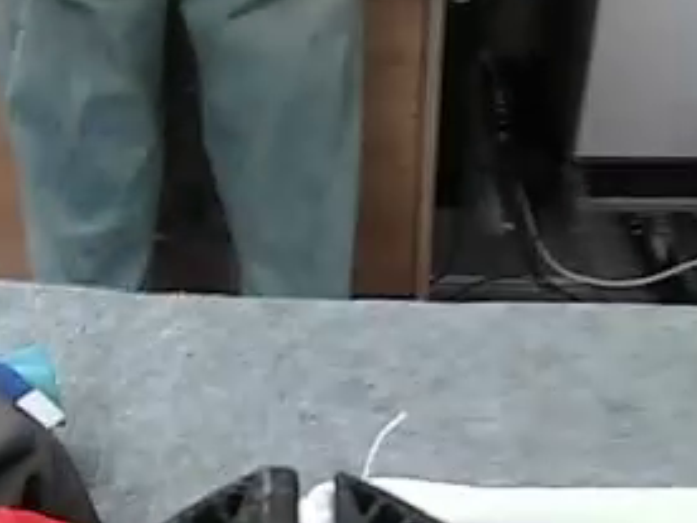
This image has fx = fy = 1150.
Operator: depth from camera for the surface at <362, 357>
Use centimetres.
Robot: It's about 49.0 cm away.
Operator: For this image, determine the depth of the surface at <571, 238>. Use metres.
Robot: Somewhere near 1.719 m.
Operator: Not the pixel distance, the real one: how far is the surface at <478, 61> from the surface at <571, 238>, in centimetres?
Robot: 30.0 cm
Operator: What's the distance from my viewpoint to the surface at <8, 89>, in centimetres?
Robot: 102.9 cm.
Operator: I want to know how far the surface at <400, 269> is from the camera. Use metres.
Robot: 1.325 m.
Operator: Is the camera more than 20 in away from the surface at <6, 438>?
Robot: no
